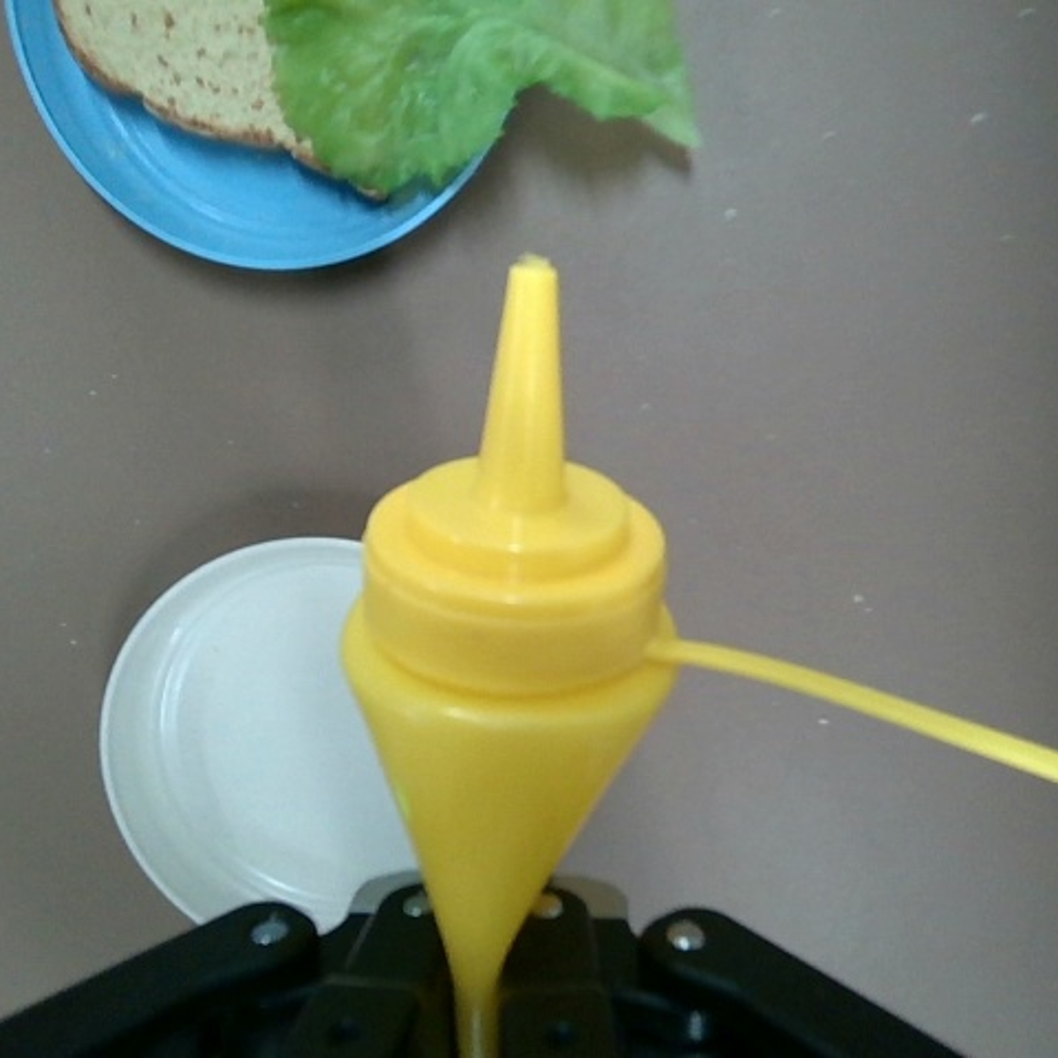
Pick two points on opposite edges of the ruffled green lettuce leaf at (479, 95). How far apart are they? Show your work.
Actual size ≈ 15.4 cm
Edge pixels: (278, 95), (688, 95)
Size in pixels = 688 − 278 = 410 px
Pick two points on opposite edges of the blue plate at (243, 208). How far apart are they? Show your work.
Actual size ≈ 14.7 cm
Edge pixels: (32, 94), (408, 233)
Size in pixels = √((408 − 32)² + (233 − 94)²) = 401 px
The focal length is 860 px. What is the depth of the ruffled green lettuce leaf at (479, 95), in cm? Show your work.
Depth = focal length × actual size ÷ size in pixels = 860 × 15.4 ÷ 410 = 32.3 cm
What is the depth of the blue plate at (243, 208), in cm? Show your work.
Depth = focal length × actual size ÷ size in pixels = 860 × 14.7 ÷ 401 = 31.5 cm
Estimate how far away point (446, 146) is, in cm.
31.1
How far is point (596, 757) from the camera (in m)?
0.104
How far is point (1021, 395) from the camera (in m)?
0.358
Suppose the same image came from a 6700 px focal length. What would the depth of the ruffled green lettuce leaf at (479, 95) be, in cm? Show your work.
Depth = focal length × actual size ÷ size in pixels = 6700 × 15.4 ÷ 410 = 251.7 cm
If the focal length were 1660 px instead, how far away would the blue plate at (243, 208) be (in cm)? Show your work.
Depth = focal length × actual size ÷ size in pixels = 1660 × 14.7 ÷ 401 = 60.9 cm
